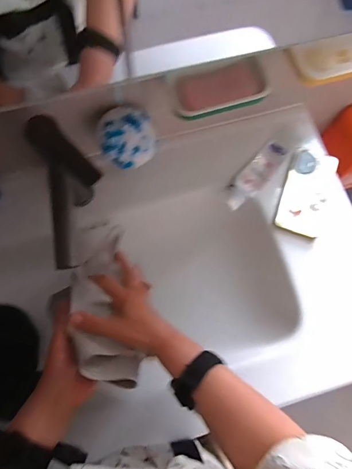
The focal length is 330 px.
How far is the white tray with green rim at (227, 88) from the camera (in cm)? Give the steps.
Opposite edges: (176, 102), (265, 76)
Actual size ≈ 12.3 cm
Size in pixels = √((265 - 176)² + (102 - 76)²) = 93 px
Distance from the camera = focal length · actual size / size in pixels = 330 · 12.3 / 93 = 43.6 cm
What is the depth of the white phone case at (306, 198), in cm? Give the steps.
Opposite edges: (319, 154), (296, 234)
Actual size ≈ 14.6 cm
Size in pixels = √((319 - 296)² + (234 - 154)²) = 83 px
Distance from the camera = focal length · actual size / size in pixels = 330 · 14.6 / 83 = 58.0 cm
